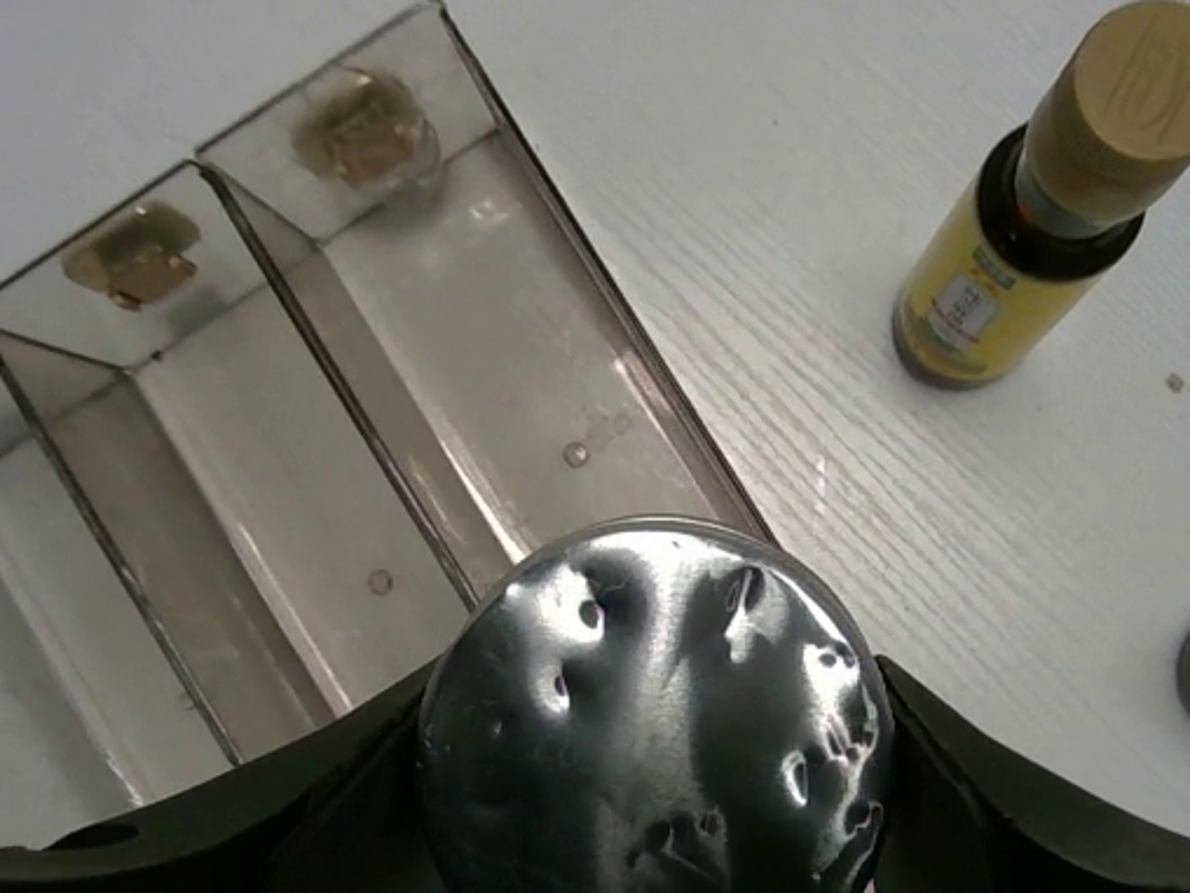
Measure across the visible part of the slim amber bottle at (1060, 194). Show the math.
Real size ~ 3.5 cm
Endpoints: (998, 145), (1126, 247)
Size in the image = sqrt((1126 - 998)**2 + (247 - 145)**2) = 164 px
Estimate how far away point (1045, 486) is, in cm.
30.0
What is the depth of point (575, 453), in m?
0.307
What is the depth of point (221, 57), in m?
0.313
